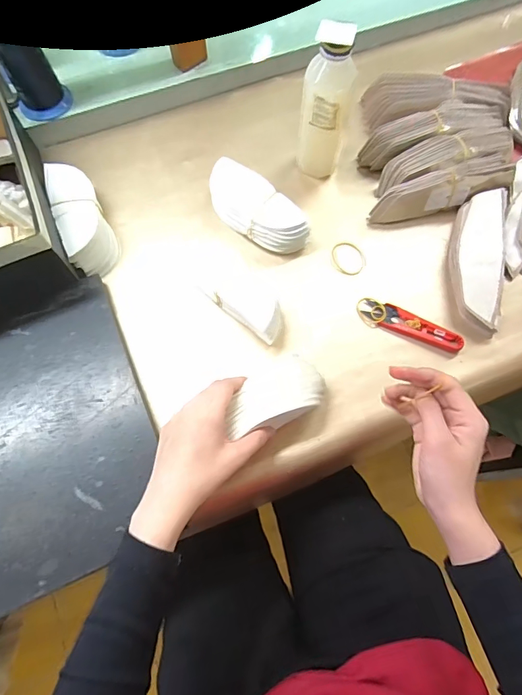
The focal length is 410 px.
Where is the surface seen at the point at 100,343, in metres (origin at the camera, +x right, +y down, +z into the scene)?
(-0.176, -0.005, 0.452)

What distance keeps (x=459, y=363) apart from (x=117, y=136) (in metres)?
0.54

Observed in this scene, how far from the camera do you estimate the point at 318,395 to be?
1.400 ft

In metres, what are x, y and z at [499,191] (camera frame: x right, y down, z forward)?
(0.284, -0.185, 0.490)

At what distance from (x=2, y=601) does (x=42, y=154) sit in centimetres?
53.7

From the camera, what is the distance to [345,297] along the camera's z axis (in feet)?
1.62

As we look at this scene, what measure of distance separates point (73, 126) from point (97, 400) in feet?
1.30

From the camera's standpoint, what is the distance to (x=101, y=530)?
0.39m

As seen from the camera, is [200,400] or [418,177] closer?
[200,400]

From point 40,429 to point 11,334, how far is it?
0.379 ft

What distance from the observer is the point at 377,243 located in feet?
1.72

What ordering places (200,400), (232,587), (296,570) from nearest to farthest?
1. (200,400)
2. (232,587)
3. (296,570)

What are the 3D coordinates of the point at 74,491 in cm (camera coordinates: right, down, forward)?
(-18.2, 14.0, 40.1)

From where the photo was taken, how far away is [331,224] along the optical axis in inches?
20.38

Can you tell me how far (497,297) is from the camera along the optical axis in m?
0.46

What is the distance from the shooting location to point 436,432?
1.196 feet

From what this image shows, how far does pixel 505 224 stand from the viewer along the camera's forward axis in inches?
19.98

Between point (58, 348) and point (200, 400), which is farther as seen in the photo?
point (58, 348)

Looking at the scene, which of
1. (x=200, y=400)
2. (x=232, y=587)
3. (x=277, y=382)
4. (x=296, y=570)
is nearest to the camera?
(x=200, y=400)

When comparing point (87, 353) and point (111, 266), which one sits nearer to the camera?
point (87, 353)

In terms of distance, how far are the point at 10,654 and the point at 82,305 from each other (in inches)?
19.98

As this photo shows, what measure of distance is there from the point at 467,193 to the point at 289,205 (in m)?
0.22

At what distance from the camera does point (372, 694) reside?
383 millimetres
